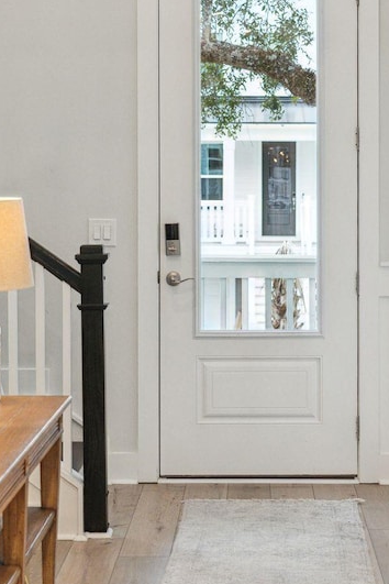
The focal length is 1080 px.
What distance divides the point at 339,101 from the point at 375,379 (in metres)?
1.20

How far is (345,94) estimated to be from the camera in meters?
4.58

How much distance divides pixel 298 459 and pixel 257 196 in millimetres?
1149

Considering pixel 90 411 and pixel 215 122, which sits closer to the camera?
pixel 90 411

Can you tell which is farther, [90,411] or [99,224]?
[99,224]

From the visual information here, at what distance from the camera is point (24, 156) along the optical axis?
4.66m

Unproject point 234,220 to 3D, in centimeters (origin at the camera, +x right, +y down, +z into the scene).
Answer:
(17, -31, 464)

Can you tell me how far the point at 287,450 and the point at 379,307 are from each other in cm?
74

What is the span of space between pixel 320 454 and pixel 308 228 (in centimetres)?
98

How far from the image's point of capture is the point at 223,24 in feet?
15.1

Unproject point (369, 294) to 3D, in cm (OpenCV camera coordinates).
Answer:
(75, 1, 464)

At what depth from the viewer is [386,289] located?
4.64 metres

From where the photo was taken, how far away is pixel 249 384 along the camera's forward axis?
471 centimetres

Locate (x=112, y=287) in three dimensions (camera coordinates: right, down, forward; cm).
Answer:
(-35, -2, 471)

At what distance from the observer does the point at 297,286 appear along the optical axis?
467 centimetres

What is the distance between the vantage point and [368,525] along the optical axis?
4137 millimetres

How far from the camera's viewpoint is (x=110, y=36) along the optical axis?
4614 millimetres

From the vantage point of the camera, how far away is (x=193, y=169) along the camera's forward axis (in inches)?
182

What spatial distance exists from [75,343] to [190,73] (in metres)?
1.27

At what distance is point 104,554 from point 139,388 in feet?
3.31
